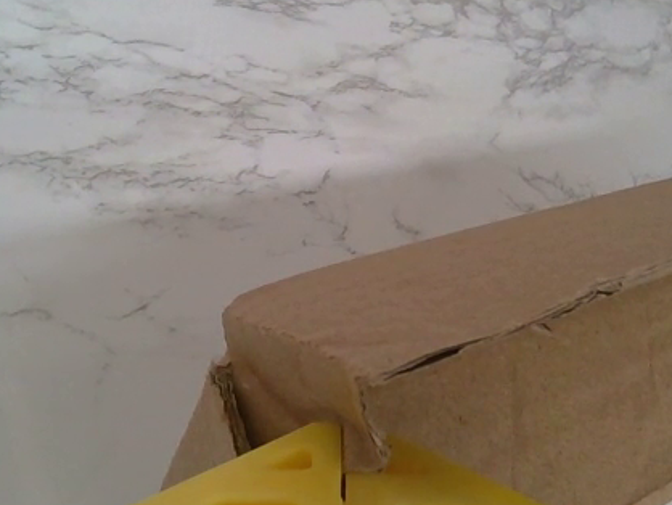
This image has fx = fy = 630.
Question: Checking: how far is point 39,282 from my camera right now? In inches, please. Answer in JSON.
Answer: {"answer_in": 10.3}

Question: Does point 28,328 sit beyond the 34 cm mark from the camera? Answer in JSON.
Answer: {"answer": false}

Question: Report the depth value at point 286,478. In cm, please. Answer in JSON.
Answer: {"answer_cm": 7.5}

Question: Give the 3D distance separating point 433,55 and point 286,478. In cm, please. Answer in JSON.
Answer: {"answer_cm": 39.2}

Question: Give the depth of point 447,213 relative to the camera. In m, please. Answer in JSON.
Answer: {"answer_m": 0.354}

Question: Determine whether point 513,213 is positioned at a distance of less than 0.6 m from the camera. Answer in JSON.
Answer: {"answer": true}

